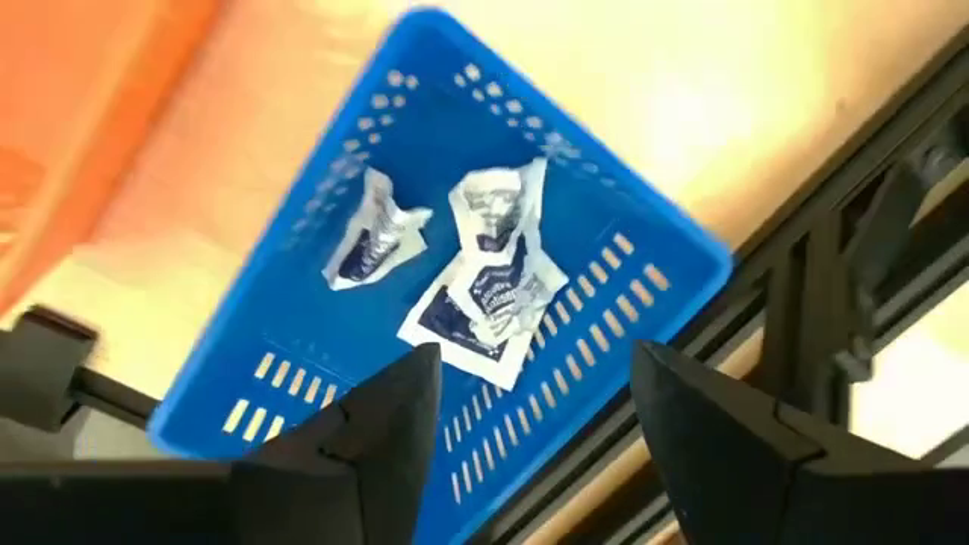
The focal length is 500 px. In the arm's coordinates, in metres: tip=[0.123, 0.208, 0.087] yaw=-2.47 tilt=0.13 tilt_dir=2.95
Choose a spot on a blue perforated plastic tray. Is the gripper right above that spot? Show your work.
Blue perforated plastic tray: pixel (607, 227)
Where the gripper would land: (497, 232)
Error right in the picture ≈ 0.044 m
Error up in the picture ≈ -0.003 m
Picture right, in the arm's axes = (cos(yaw), sin(yaw)) = (cos(-2.47), sin(-2.47)) = (-0.783, -0.622)
Picture up, in the arm's axes = (-sin(yaw), cos(yaw)) = (0.622, -0.783)
Move = error right × picture right + error up × picture up = 0.044 × (-0.783, -0.622) + (-0.003) × (0.622, -0.783) = (-0.036, -0.025) m
Goal = tip + move = (0.123, 0.208) + (-0.036, -0.025) = (0.087, 0.183) m
Length of the move = √((-0.036)² + (-0.025)²) = 0.044 m
Lined up (within 0.02 m)? 0.044 ≥ 0.02, so no
